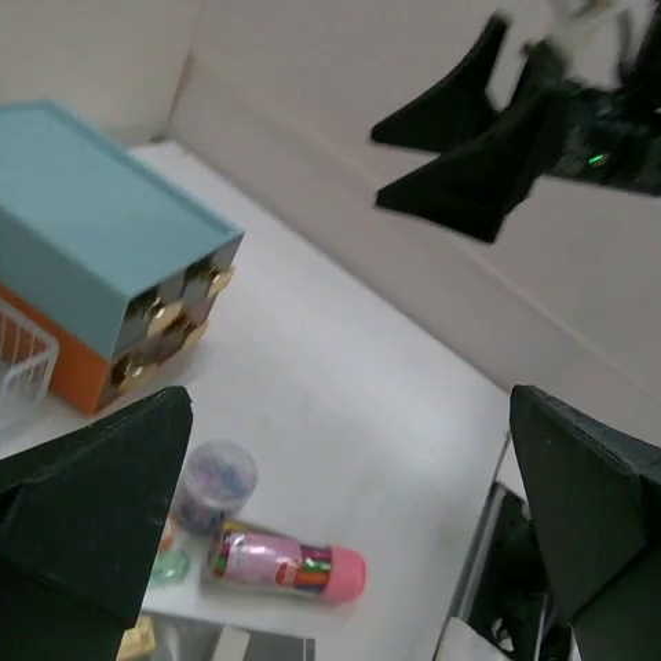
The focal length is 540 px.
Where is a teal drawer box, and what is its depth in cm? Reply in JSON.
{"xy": [76, 222], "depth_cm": 41.7}
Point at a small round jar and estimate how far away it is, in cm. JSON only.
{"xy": [215, 482], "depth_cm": 43.8}
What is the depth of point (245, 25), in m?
0.777
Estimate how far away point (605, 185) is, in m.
0.358
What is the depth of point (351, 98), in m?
0.760
